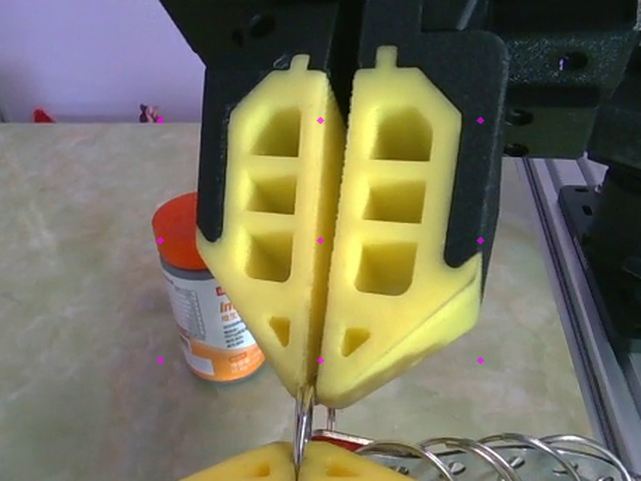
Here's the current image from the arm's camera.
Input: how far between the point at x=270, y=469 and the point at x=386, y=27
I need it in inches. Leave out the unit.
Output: 3.0
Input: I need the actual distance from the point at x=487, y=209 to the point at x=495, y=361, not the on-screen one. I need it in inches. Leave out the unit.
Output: 10.7
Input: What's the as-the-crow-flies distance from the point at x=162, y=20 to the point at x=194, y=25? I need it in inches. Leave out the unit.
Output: 25.2
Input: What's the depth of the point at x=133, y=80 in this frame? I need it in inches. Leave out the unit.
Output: 29.5
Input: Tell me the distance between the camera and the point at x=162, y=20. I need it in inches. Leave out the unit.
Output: 27.5
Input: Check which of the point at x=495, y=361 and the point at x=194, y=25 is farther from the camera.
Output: point at x=495, y=361
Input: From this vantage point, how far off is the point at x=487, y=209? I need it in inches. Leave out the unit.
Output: 3.7
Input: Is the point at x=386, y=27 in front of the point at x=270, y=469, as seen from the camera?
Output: no
